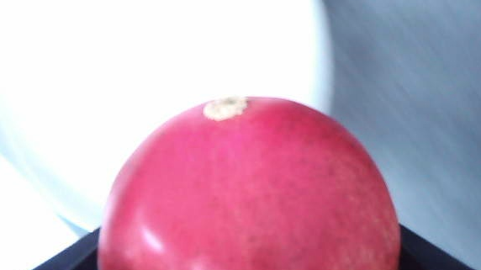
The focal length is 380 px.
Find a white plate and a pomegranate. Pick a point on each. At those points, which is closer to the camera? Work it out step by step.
White plate: at (141, 50), depth ≈ 21.7 cm
Pomegranate: at (250, 219), depth ≈ 7.6 cm
Comparison: 7.6 < 21.7
Answer: pomegranate
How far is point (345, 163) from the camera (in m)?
0.087
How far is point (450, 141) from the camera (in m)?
0.185
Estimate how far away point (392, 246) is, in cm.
8.7
